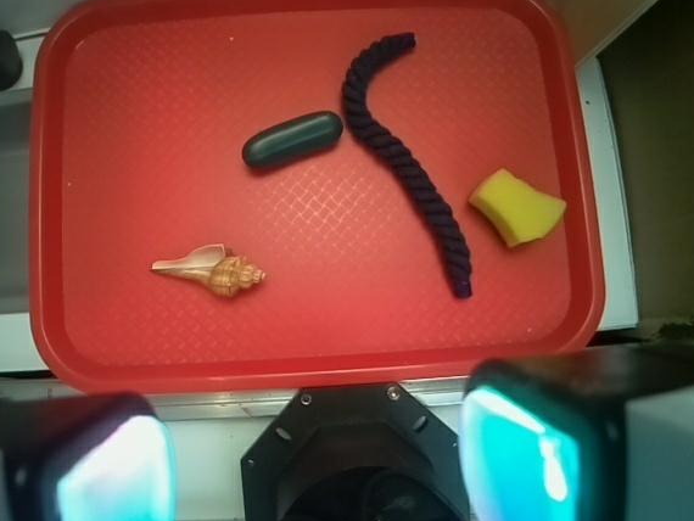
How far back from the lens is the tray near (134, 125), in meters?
0.297 m

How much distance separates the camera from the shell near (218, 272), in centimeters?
28.0 cm

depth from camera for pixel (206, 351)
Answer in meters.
0.283 m

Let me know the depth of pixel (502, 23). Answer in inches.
13.1 in

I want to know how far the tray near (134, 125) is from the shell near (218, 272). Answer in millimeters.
134 mm

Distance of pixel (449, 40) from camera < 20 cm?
No

